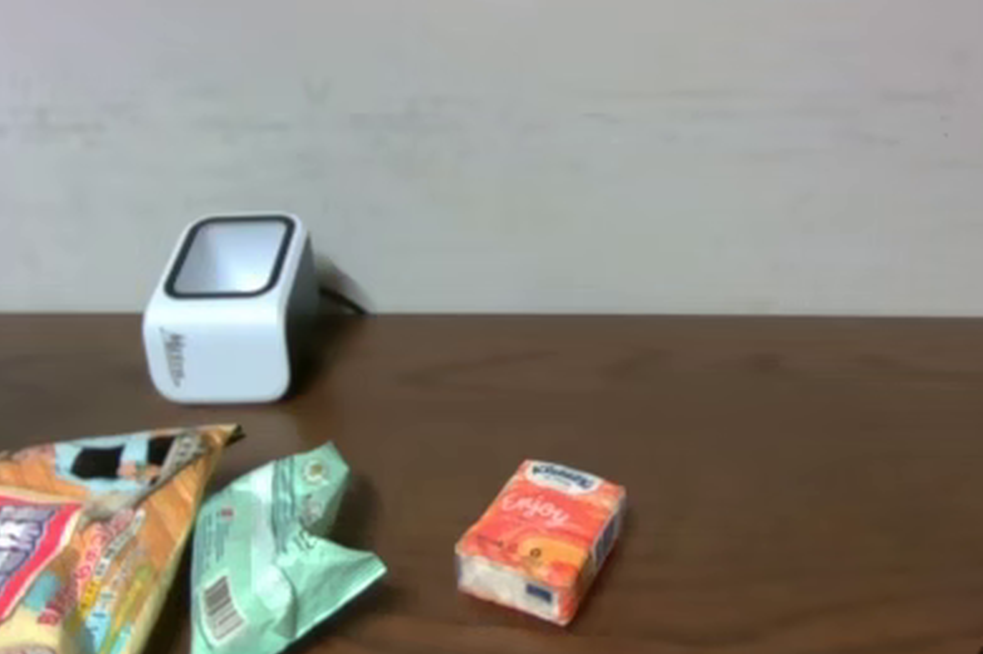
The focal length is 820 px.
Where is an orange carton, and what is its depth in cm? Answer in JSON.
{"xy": [534, 547], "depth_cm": 33.1}
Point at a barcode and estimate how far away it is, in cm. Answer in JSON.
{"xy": [222, 620], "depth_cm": 30.9}
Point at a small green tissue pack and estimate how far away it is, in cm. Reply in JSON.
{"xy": [277, 574], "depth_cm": 31.0}
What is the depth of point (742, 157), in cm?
54.4
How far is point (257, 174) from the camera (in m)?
0.581
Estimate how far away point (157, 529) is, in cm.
35.1
